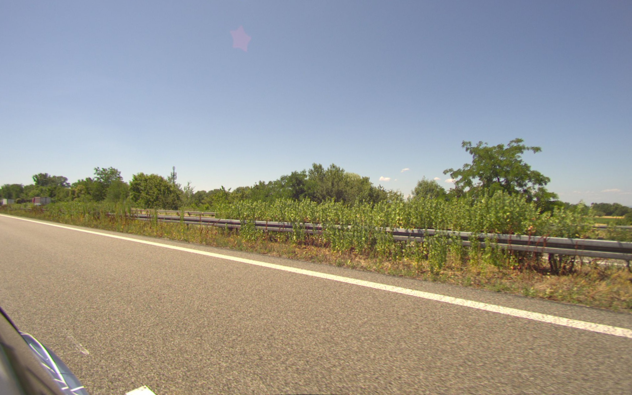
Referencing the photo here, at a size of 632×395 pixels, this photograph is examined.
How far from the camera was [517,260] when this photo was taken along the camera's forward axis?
6.18 meters

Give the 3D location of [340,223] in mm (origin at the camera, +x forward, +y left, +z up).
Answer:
(9181, -818, -739)

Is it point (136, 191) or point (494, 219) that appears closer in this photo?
point (494, 219)

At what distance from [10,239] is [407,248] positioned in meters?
15.9

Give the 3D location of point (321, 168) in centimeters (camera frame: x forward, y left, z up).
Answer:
(4402, -132, 366)

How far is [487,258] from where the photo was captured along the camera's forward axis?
6.50 metres

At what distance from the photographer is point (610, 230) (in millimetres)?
5708

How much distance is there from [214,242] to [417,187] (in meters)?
27.7

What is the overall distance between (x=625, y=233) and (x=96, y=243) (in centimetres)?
1480

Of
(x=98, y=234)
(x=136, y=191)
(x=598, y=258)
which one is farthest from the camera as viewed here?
(x=136, y=191)

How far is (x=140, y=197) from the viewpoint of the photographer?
2897 inches

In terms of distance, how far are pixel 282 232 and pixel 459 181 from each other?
23.1 meters

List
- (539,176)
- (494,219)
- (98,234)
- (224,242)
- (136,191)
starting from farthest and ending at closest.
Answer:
(136,191) → (539,176) → (98,234) → (224,242) → (494,219)

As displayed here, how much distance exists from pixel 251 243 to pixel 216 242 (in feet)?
4.23

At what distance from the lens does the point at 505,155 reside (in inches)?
1021

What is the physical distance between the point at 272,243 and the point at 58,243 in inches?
311

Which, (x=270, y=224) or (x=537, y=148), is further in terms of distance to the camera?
(x=537, y=148)

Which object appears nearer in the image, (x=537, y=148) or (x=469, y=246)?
(x=469, y=246)

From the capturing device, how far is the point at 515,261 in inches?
241

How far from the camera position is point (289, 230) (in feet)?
34.6

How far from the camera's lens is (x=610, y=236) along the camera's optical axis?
5.60 meters

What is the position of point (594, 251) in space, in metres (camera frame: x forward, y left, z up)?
(5.58, -4.82, -0.91)

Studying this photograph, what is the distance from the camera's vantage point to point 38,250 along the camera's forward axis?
10.3 meters
